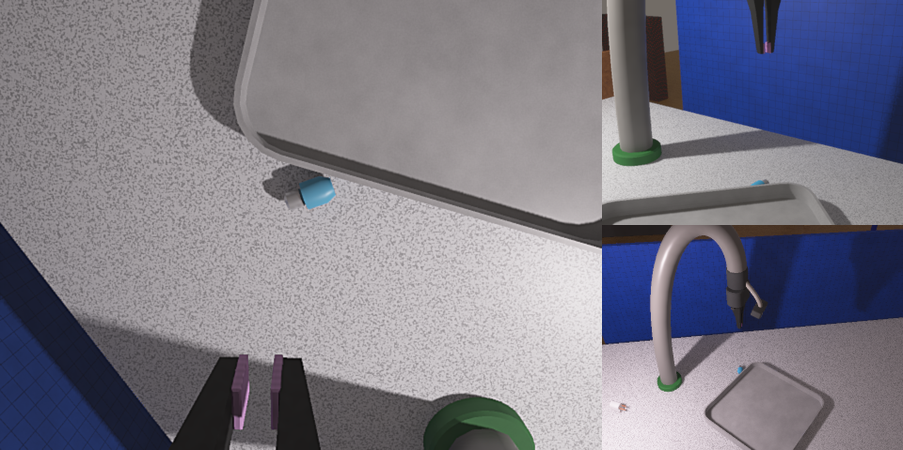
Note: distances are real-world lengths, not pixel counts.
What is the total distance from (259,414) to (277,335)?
81 mm

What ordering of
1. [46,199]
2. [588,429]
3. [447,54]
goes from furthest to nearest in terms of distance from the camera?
[588,429]
[46,199]
[447,54]

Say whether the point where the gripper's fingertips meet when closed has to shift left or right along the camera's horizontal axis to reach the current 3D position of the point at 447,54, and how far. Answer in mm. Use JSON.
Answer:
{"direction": "right", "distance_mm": 111}

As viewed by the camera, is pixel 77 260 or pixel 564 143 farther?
pixel 77 260

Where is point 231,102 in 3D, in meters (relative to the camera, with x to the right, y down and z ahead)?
(-0.051, -0.089, 0.307)

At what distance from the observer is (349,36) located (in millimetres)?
289

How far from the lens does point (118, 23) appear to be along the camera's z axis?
29.5 centimetres

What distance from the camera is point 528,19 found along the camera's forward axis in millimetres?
283

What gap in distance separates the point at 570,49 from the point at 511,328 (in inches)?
8.37

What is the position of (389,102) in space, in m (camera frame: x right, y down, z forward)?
(0.063, -0.087, 0.300)

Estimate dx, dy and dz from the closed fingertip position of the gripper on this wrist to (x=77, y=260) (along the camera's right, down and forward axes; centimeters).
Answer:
(-17.1, -1.0, 23.4)

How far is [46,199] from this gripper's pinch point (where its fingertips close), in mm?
296

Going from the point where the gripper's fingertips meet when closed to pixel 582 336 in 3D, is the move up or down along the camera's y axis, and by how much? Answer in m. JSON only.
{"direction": "down", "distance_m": 0.052}

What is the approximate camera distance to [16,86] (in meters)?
0.309

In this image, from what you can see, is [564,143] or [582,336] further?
[582,336]

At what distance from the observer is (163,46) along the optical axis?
11.74 inches

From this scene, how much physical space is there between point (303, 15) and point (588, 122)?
0.694 feet

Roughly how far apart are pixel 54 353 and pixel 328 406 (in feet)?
1.681

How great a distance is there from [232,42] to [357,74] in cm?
9.0

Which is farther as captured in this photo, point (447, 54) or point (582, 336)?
point (582, 336)

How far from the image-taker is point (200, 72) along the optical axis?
30.2 centimetres

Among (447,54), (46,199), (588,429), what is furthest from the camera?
(588,429)

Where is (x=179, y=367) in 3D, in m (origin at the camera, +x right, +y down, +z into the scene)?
(-0.105, 0.125, 0.370)

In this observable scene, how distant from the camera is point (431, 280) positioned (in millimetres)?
339

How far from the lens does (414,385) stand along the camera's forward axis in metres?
0.367

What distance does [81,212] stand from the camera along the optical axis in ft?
1.096

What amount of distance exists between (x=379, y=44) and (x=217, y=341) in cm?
26.4
